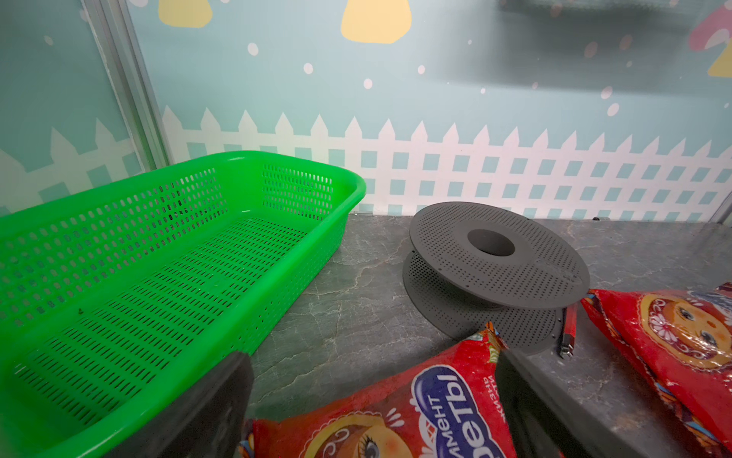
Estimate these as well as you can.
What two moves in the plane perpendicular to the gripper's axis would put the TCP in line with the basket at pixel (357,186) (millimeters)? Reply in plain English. The in-plane displacement from the gripper axis to the basket at pixel (357,186) amounts to 16 millimeters left and 29 millimeters down.
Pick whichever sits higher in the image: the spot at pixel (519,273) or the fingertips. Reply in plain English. In the image, the spot at pixel (519,273) appears higher than the fingertips.
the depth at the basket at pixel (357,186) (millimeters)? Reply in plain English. The camera is 352 millimeters from the basket at pixel (357,186).
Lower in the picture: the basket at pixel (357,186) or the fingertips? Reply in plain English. The fingertips are lower in the picture.
